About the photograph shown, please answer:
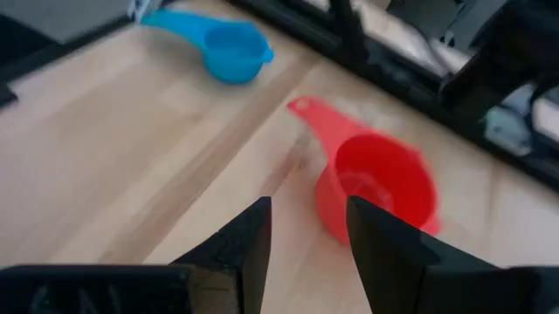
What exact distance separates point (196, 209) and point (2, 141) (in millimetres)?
152

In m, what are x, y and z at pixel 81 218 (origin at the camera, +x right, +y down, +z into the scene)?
(-0.136, 0.041, 0.192)

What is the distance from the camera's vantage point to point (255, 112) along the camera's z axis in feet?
0.919

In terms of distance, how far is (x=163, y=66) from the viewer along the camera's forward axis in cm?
28.6

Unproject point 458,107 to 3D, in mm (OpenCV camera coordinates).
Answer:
(201, -58, 315)

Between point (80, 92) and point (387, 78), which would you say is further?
point (387, 78)

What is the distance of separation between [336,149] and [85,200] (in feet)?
0.608

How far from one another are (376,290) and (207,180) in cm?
17.3

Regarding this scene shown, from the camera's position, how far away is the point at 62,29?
276mm

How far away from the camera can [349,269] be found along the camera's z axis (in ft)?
0.709

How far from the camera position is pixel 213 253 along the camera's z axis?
0.204 feet

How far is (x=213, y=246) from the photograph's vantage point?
66 mm

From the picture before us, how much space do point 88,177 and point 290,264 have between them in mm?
163

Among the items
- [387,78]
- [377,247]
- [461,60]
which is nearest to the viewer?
[377,247]

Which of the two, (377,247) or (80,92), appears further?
(80,92)

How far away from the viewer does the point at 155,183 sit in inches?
8.56

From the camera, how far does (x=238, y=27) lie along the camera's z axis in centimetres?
29.1

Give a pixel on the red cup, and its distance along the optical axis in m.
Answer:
[376, 188], 0.252 m
